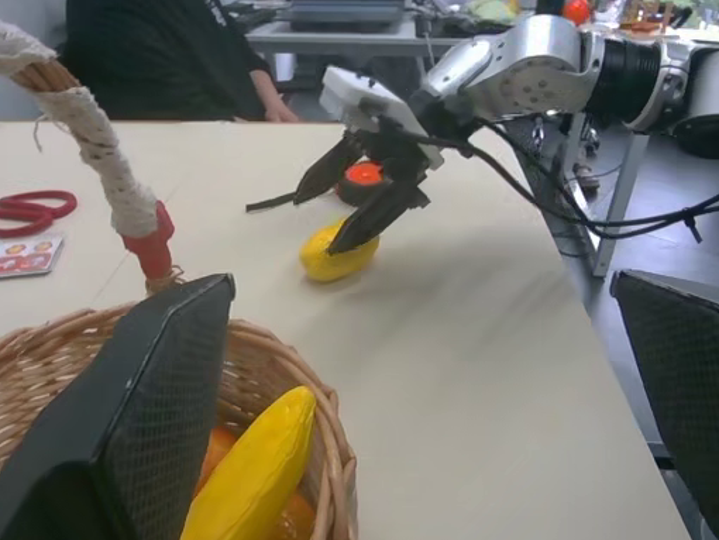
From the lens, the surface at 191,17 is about 1.07 m away.
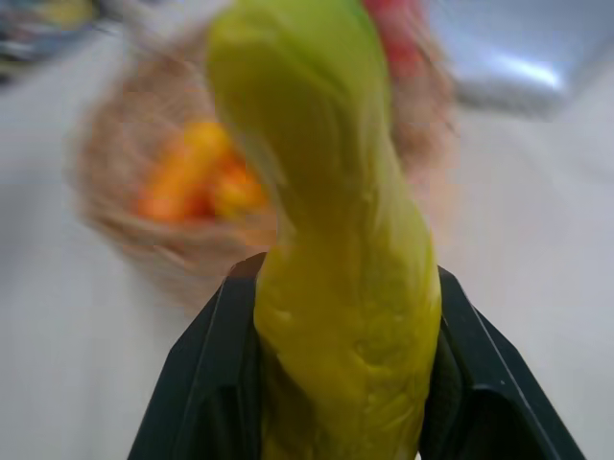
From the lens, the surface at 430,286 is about 0.06 m away.
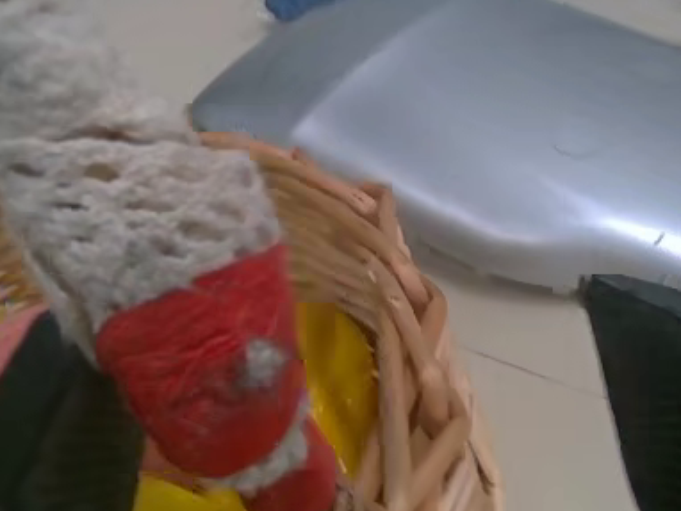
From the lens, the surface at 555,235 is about 0.28 m away.
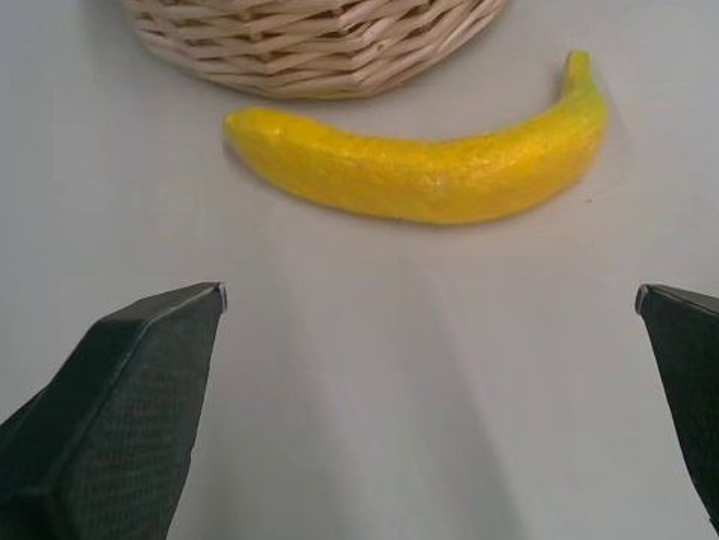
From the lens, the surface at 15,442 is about 0.06 m away.
